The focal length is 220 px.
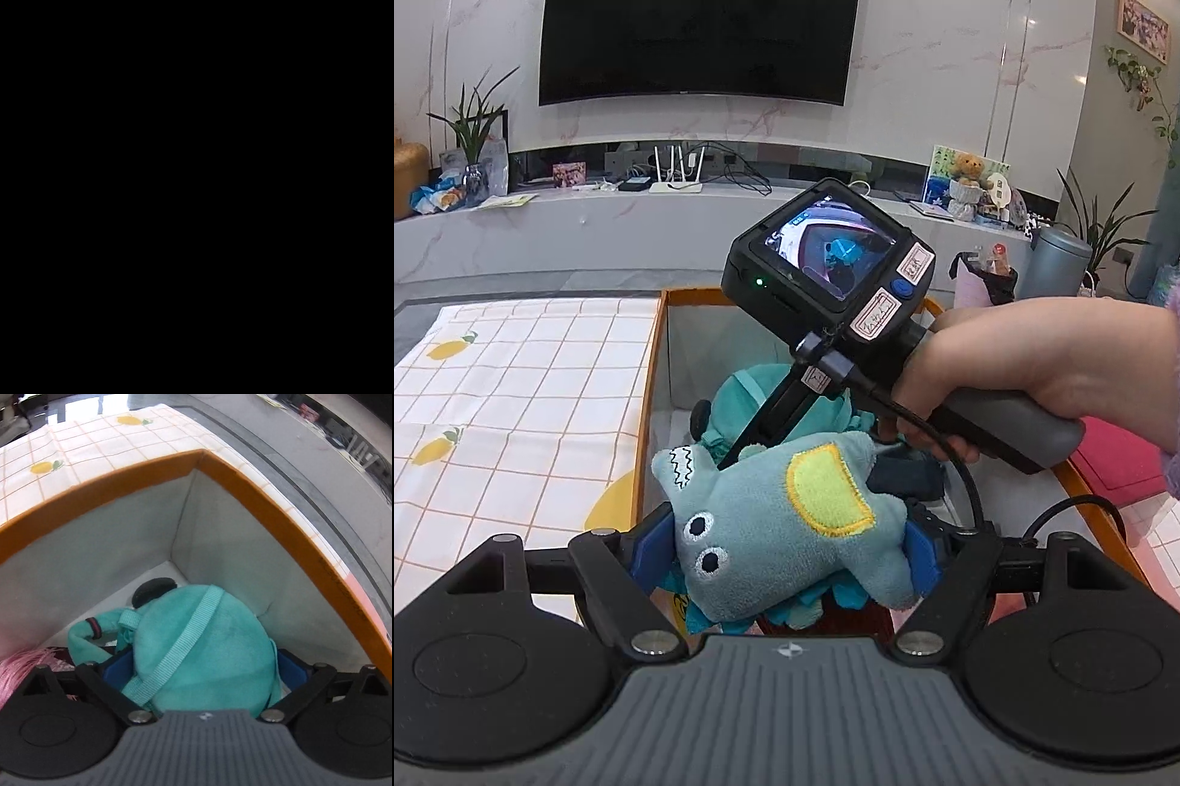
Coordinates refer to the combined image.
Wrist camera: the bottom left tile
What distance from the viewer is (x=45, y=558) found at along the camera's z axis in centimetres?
9.9

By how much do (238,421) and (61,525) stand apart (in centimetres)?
172.5

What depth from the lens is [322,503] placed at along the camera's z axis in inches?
43.15

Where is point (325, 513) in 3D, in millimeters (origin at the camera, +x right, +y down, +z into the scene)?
(717, -438, 1059)

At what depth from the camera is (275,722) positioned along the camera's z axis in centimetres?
5.3

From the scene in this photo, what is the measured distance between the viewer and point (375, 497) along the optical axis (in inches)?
33.97

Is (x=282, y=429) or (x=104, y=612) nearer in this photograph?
(x=104, y=612)

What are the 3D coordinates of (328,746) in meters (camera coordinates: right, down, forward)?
(0.034, 0.041, 0.041)

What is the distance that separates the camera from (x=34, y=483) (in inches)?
8.21

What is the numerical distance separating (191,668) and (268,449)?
1543 mm

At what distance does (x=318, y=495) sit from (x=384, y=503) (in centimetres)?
41.2

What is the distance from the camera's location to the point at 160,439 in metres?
0.298

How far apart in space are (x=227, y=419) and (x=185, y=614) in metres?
1.742

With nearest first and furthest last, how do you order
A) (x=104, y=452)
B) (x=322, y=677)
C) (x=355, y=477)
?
(x=322, y=677), (x=104, y=452), (x=355, y=477)

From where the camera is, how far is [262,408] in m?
1.089

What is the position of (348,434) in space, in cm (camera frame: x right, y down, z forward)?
(93.7, -100.2, 92.0)

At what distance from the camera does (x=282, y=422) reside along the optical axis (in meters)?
1.058

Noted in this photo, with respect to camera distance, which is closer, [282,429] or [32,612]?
[32,612]

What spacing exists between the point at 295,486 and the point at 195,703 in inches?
51.00

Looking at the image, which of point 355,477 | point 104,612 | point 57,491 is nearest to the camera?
point 104,612

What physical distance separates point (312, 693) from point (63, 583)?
14.4cm

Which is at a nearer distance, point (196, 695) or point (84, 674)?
point (84, 674)

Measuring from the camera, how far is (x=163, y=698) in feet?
0.332
